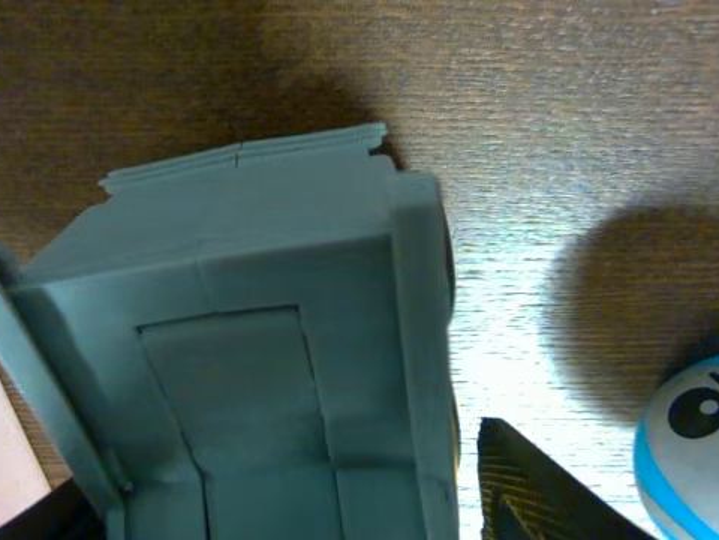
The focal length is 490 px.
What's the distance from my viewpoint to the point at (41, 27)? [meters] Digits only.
0.087

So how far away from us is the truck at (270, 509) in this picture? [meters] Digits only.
0.071

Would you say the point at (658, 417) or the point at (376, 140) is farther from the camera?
point at (658, 417)

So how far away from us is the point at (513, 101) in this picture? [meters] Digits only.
0.103

